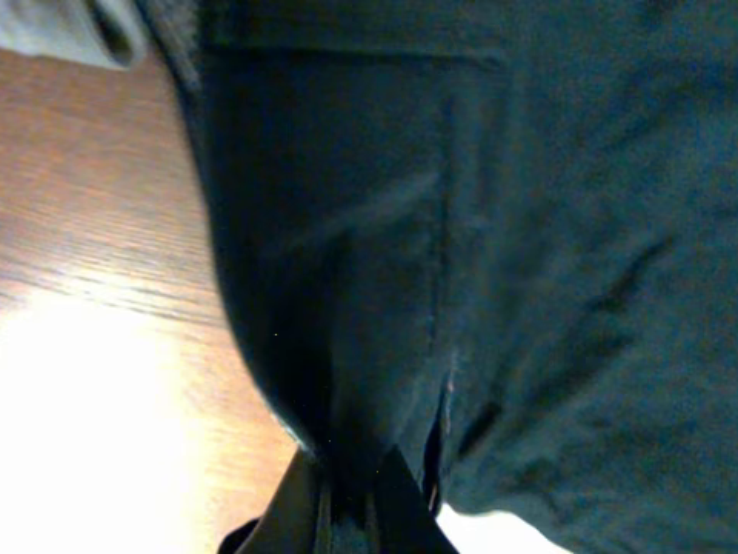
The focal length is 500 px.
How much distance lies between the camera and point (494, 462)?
270 millimetres

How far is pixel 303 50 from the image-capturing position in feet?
0.695

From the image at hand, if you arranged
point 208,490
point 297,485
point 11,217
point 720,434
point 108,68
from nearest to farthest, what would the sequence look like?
point 297,485
point 108,68
point 11,217
point 720,434
point 208,490

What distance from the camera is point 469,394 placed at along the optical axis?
258mm

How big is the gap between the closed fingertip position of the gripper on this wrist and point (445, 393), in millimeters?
165

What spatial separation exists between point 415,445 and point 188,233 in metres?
0.153

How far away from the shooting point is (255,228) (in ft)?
0.776

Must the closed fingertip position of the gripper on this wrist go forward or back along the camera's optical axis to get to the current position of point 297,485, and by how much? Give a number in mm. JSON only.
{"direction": "back", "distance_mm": 25}

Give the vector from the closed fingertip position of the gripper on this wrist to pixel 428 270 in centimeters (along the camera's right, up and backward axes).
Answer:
(3.2, 3.7, -14.1)

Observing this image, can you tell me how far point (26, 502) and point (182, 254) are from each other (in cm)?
20.3

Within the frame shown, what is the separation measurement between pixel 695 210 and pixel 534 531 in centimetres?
20.1

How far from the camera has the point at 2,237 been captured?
0.791 ft

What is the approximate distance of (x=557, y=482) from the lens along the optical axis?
10.74 inches

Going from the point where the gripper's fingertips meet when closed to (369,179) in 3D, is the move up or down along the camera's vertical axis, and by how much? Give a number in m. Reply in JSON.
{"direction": "up", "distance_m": 0.079}

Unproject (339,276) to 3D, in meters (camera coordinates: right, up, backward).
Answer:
(-0.015, 0.000, -0.240)

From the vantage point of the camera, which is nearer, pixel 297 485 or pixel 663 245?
pixel 297 485

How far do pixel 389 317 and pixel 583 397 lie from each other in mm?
112

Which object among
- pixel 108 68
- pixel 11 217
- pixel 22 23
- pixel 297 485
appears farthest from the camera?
pixel 11 217

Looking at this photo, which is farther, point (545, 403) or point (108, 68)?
point (545, 403)

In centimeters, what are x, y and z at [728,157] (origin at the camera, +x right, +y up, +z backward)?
(16.1, 5.3, -22.6)

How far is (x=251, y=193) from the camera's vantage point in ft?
0.759

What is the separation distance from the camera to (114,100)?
21.9 cm

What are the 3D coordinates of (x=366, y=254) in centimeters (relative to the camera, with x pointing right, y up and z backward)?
(-0.1, 1.1, -23.7)

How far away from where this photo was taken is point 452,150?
223 millimetres

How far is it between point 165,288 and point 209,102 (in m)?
0.095

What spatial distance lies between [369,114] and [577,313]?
140 mm

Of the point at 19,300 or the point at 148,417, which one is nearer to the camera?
the point at 19,300
